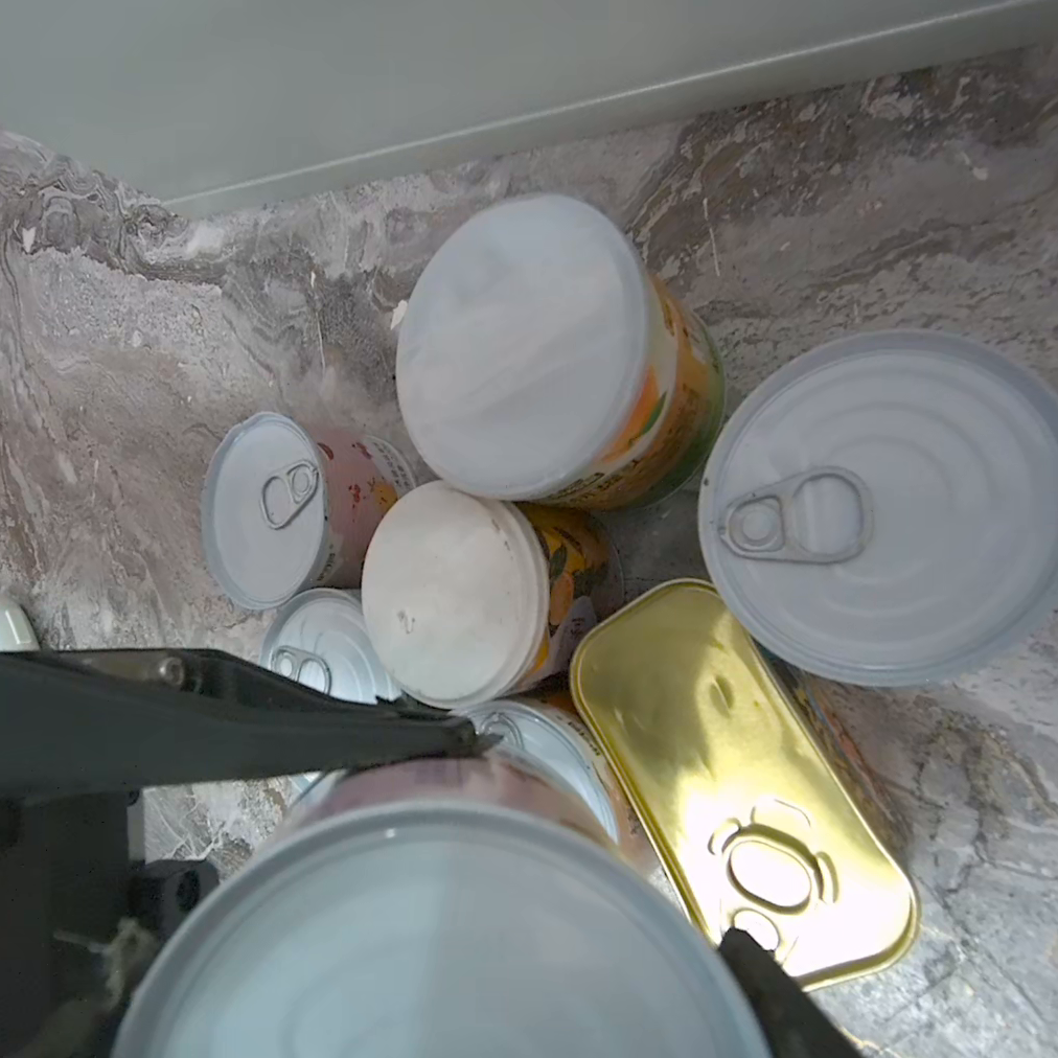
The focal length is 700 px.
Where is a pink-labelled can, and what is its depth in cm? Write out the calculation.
Position in the image: (304, 489)
Opposite edges: (279, 604), (324, 425)
Span in the image = √((324 − 279)² + (604 − 425)²) = 185 px
Physical span ≈ 6.8 cm
Distance from the camera = focal length × physical span / span in the image = 700 × 6.8 / 185 = 25.7 cm
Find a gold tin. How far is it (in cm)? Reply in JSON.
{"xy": [730, 759], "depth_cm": 19.0}
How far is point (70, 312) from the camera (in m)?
0.498
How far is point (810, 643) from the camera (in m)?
0.168
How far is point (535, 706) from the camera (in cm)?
21.5
